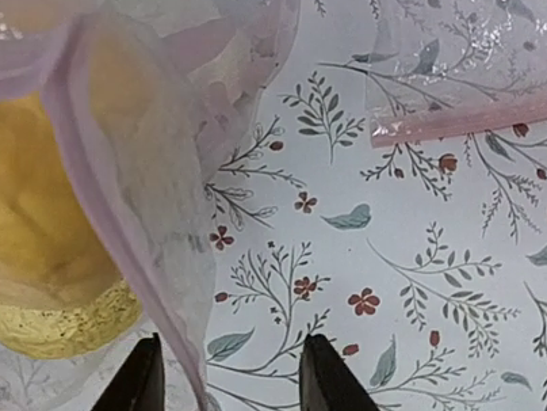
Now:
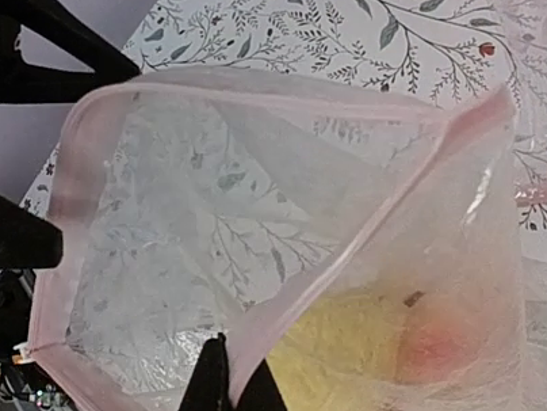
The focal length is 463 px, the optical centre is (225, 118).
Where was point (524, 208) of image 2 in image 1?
[386, 148]
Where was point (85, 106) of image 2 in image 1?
moved
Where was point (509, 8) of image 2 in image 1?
out of view
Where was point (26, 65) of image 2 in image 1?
moved
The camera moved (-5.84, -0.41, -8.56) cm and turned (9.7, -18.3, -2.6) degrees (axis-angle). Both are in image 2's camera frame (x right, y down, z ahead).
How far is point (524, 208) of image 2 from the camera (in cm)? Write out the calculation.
In image 1: (386, 148)
Lens distortion: too large to triangulate
Depth by eye ≈ 29.6 cm
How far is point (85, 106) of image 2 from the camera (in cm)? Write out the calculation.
In image 1: it moved, so can't triangulate
Depth by eye ≈ 17.5 cm
